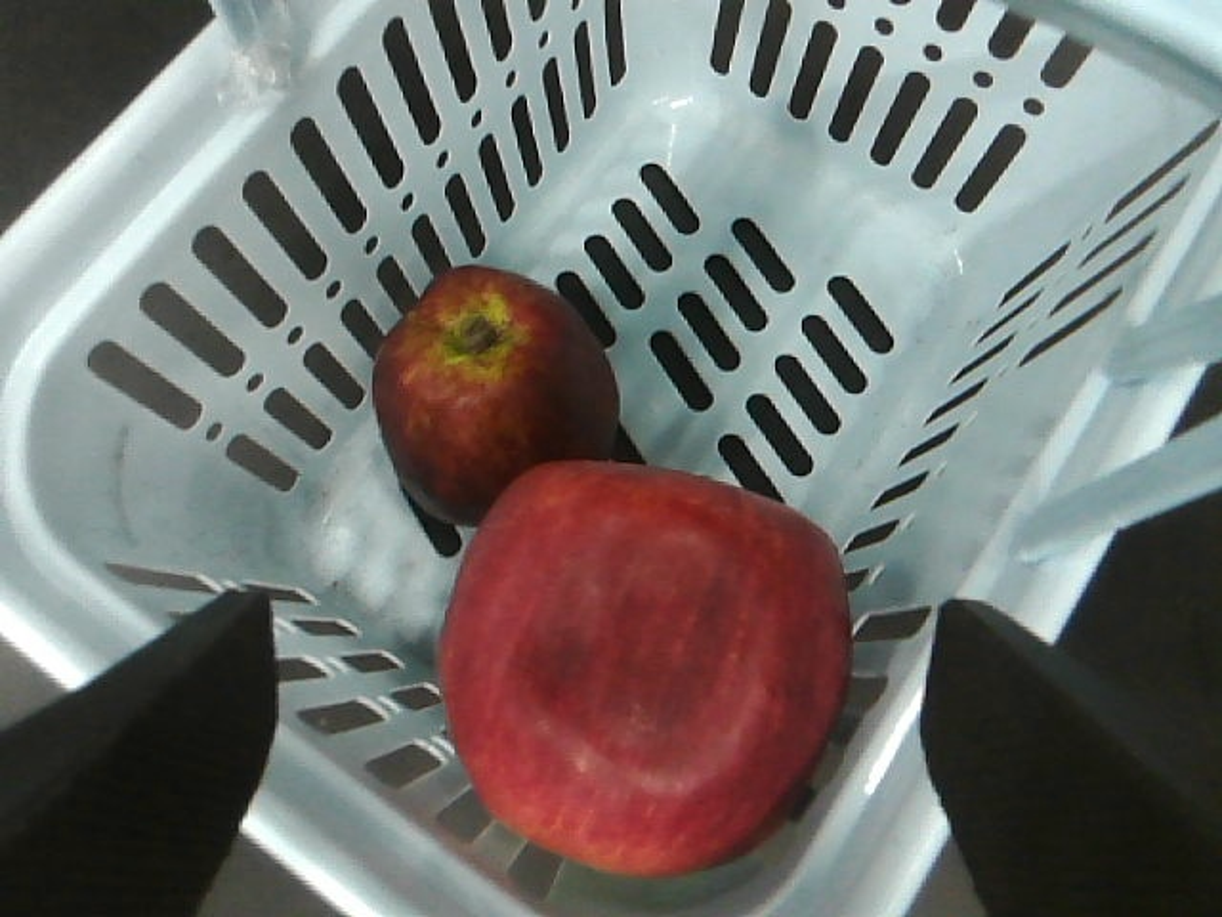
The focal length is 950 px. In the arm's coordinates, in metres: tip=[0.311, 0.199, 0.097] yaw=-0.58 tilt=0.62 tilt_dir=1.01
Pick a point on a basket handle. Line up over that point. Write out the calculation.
Basket handle: pixel (1165, 37)
Going straight down, the gripper lands at: (617, 662)
Offset right in the image ≈ 0.081 m
Offset up in the image ≈ 0.093 m
Image right, in the arm's axes = (cos(yaw), sin(yaw)) = (cos(-0.58), sin(-0.58)) = (0.836, -0.548)
Image up, in the arm's axes = (-sin(yaw), cos(yaw)) = (0.548, 0.836)
Move = offset right · image right + offset up · image up = 0.081 · (0.836, -0.548) + 0.093 · (0.548, 0.836) = (0.119, 0.033) m
Target = tip + move = (0.311, 0.199) + (0.119, 0.033) = (0.430, 0.232) m
Length of the move = √(0.119² + 0.033²) = 0.123 m
Already lined up (within 0.02 m)? 0.123 ≥ 0.02, so no
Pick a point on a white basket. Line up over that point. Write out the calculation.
White basket: pixel (863, 237)
Going straight down, the gripper lands at: (617, 662)
Offset right in the image ≈ 0.089 m
Offset up in the image ≈ 0.151 m
Image right, in the arm's axes = (cos(yaw), sin(yaw)) = (cos(-0.58), sin(-0.58)) = (0.836, -0.548)
Image up, in the arm's axes = (-sin(yaw), cos(yaw)) = (0.548, 0.836)
Move = offset right · image right + offset up · image up = 0.089 · (0.836, -0.548) + 0.151 · (0.548, 0.836) = (0.157, 0.077) m
Target = tip + move = (0.311, 0.199) + (0.157, 0.077) = (0.468, 0.276) m
Length of the move = √(0.157² + 0.077²) = 0.175 m
Already lined up (within 0.02 m)? 0.175 ≥ 0.02, so no
